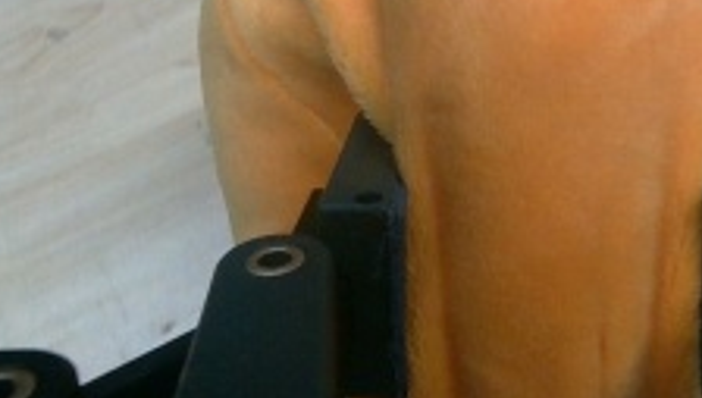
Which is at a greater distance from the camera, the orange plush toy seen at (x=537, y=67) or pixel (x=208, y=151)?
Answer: Pixel (x=208, y=151)
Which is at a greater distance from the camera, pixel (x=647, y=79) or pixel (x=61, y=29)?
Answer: Pixel (x=61, y=29)
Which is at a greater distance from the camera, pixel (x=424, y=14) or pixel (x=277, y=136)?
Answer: Pixel (x=277, y=136)
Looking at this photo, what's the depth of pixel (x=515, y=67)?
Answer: Approx. 0.072 m
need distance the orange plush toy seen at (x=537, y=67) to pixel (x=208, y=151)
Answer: Approx. 0.208 m
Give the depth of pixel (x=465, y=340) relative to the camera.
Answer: Approx. 0.083 m
